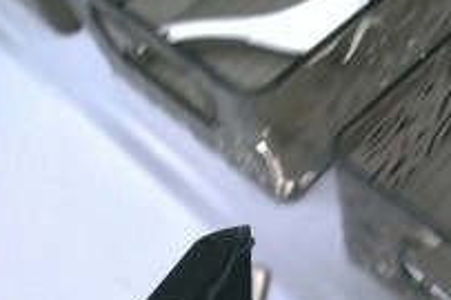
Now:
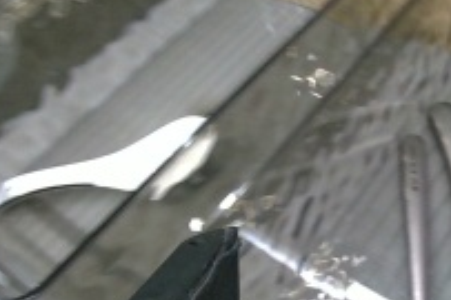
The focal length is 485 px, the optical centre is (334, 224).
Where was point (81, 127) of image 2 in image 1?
out of view
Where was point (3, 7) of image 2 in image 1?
out of view
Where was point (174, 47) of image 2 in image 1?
out of view
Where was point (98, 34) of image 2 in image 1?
out of view
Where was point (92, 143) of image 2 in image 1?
[238, 8]
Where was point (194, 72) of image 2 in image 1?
out of view
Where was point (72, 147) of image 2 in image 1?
[219, 9]
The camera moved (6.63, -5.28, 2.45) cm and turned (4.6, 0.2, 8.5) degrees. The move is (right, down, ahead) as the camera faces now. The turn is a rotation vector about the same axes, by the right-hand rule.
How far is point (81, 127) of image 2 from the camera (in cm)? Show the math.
In image 1: out of view, so can't triangulate
Depth ≈ 29.8 cm
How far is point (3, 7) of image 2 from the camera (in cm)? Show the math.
In image 1: out of view, so can't triangulate
Depth ≈ 38.2 cm
